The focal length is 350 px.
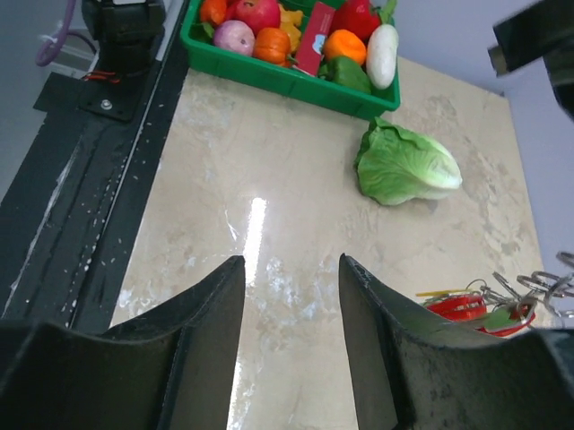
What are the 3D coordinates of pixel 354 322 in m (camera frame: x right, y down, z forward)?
(0.018, 0.030, 0.103)

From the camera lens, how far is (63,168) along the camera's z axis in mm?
442

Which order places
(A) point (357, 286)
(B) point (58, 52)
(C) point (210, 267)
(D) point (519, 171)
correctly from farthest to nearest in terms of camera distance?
(D) point (519, 171) > (B) point (58, 52) > (C) point (210, 267) > (A) point (357, 286)

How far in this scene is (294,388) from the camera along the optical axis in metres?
0.438

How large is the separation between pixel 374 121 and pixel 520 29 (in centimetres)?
47.9

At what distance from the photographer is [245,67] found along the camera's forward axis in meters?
0.552

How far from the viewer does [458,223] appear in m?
0.632

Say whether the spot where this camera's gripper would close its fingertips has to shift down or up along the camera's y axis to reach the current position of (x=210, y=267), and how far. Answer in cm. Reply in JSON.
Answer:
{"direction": "down", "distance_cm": 4.4}

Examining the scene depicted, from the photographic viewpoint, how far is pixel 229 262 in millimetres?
134

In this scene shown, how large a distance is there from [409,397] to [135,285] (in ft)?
1.389

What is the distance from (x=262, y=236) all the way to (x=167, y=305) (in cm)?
41.0

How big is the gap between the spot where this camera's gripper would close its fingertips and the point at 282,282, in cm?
34.3

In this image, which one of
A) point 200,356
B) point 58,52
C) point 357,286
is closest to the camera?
point 200,356

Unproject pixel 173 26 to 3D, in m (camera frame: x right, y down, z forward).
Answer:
(-0.205, -0.330, 0.593)

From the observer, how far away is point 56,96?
1.554 ft

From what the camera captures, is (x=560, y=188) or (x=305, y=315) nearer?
(x=305, y=315)

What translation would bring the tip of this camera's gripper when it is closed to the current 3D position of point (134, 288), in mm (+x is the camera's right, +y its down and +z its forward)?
(-191, 64, 274)

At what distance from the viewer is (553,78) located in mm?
116

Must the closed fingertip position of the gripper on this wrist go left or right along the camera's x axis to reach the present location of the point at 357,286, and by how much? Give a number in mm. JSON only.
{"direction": "right", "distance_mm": 20}

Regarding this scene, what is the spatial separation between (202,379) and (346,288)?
58 millimetres

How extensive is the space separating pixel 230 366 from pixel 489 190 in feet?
2.357

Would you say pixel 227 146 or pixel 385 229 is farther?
pixel 385 229

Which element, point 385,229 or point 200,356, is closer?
point 200,356

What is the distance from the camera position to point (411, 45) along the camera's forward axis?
76.1 cm

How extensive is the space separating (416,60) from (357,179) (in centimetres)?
39.4

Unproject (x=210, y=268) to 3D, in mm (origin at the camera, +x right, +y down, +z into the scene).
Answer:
(-109, 63, 461)

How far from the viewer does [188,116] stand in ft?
1.758
